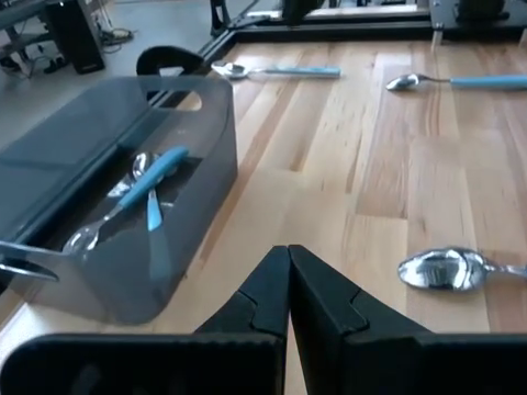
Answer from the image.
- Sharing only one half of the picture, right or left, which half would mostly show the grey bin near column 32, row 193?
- Left
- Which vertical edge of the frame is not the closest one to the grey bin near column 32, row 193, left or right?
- Right
